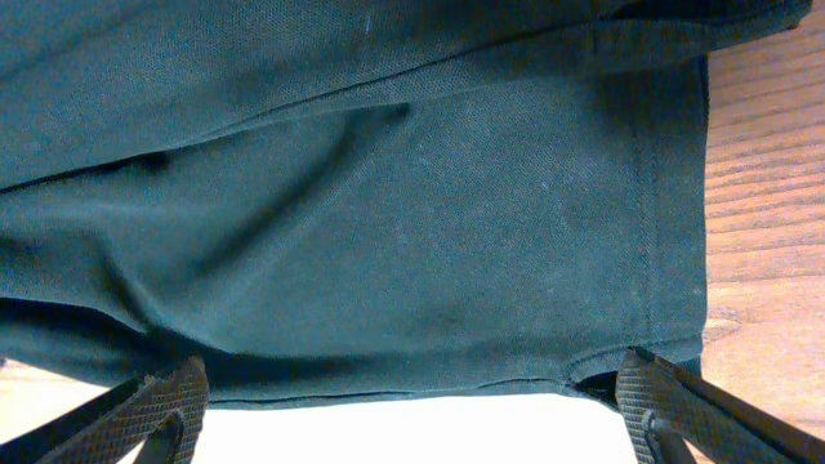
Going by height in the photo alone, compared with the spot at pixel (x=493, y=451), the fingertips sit higher.
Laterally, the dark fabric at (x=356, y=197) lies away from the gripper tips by 0.020 metres to the left.
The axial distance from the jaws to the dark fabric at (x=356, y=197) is 0.075 metres.
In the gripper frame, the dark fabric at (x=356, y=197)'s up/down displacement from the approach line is 0.017 metres up.
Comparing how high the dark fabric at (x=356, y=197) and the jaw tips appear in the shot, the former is higher.
